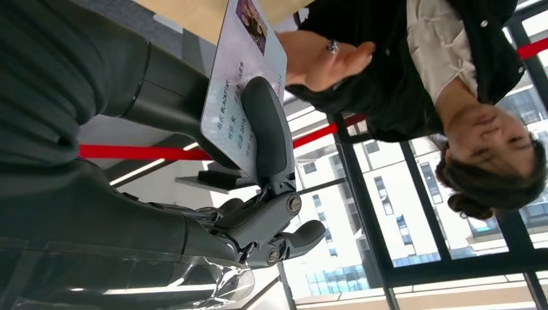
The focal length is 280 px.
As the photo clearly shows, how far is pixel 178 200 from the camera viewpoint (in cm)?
329.9

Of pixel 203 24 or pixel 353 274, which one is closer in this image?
pixel 203 24

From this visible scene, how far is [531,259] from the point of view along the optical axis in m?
2.552

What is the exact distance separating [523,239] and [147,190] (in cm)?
404.9

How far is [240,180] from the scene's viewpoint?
1211mm

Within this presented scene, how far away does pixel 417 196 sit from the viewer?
318.9 cm

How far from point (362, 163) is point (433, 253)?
4.172 feet

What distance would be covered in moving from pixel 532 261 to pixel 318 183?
2.253 meters

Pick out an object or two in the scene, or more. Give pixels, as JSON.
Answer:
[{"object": "ID card", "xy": [240, 84]}]

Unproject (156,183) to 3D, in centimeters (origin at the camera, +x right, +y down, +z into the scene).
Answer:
(-145.0, 30.4, 343.1)

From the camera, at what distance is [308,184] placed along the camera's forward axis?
3.840m

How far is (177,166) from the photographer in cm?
330.6

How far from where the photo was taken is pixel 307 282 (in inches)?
148.11

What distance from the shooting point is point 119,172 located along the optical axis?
363.8 cm

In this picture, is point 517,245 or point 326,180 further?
point 326,180

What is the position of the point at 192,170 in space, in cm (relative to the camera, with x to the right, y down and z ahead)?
(-92.8, 13.4, 321.1)

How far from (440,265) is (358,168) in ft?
4.448

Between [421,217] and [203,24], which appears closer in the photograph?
[203,24]
